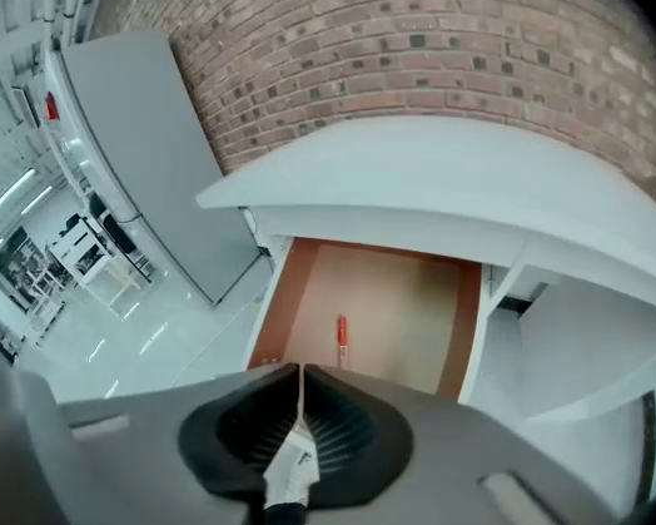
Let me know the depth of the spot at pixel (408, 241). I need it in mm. Depth: 176 millimetres.
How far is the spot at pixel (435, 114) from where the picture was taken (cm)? About 49.0 centimetres.
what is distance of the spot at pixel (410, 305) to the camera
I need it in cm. Somewhere near 31.1 centimetres.
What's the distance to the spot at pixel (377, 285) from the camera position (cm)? I'd estimate 34.0 centimetres.
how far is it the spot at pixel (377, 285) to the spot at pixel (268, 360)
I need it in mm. The distance is about 235 millimetres.
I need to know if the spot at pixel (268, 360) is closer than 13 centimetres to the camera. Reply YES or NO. NO
